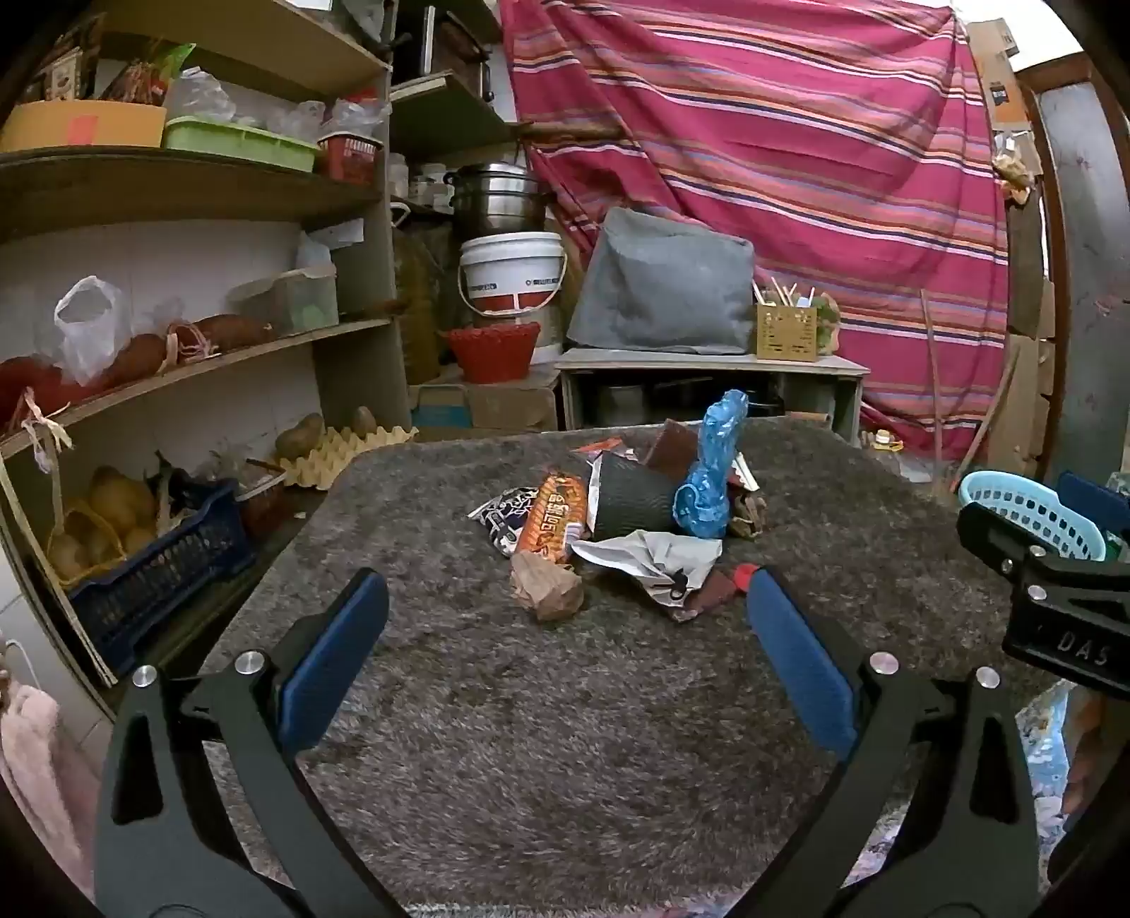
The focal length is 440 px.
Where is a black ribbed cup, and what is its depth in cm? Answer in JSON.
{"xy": [628, 501], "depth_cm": 35.6}
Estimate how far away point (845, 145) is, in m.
0.916
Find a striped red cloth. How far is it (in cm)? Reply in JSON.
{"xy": [776, 142], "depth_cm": 98.5}
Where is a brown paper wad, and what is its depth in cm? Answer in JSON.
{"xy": [544, 585], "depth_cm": 27.8}
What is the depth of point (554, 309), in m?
1.179
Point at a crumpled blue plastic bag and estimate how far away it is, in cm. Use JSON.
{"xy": [705, 480], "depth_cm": 32.7}
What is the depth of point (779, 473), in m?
0.480
